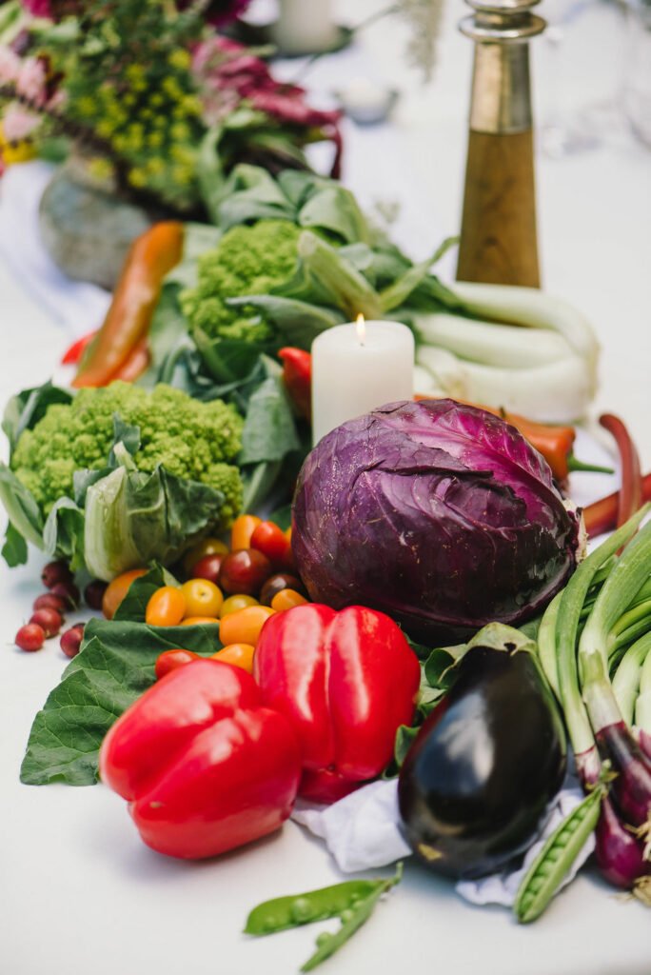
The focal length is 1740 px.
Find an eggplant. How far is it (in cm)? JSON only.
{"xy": [485, 762], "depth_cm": 84.6}
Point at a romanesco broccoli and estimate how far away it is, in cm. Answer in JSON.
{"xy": [161, 441], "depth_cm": 114.2}
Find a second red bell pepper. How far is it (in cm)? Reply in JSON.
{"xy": [203, 761], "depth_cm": 87.2}
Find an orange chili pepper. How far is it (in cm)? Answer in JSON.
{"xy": [132, 302], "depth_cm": 144.2}
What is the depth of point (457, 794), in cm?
84.2
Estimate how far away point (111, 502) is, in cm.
108.2
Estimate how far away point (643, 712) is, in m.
0.92
